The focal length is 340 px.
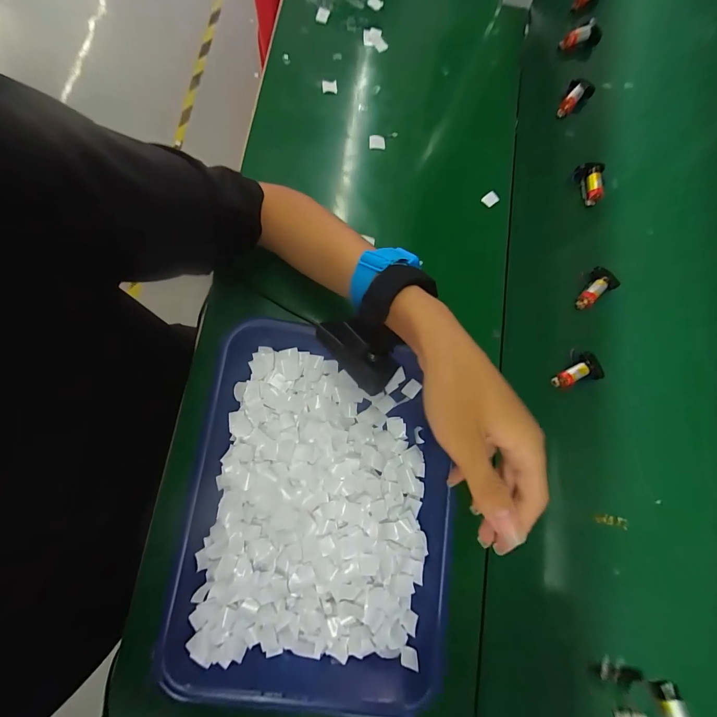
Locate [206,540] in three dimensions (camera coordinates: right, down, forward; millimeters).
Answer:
(-142, 169, 316)

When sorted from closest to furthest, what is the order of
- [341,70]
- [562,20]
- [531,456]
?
[531,456] → [341,70] → [562,20]

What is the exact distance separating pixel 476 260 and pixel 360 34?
366 mm

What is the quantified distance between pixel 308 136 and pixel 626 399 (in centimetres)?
59.1

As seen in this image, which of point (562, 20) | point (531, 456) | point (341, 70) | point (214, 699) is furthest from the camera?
point (562, 20)

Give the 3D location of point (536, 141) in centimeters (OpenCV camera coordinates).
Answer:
(24.7, -30.1, 47.2)

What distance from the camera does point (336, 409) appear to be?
14.30 inches

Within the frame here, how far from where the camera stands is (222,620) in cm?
32.0

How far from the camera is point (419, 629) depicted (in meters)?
0.326

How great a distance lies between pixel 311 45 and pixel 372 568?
0.640 metres

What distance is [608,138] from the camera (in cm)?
46.1

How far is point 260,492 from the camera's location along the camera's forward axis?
335 millimetres

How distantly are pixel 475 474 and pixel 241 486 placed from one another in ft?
0.755

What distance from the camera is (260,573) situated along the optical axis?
327mm

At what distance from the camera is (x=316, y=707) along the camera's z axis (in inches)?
11.46

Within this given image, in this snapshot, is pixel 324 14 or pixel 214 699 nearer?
pixel 214 699

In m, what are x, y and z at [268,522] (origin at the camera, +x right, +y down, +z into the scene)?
(-0.089, 0.161, 0.333)

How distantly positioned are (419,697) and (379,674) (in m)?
0.039

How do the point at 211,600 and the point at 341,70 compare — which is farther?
the point at 341,70

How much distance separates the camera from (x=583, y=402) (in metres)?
0.544

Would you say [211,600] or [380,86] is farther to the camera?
[380,86]

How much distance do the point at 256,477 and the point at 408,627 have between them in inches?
8.17

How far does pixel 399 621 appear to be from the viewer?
0.330 metres
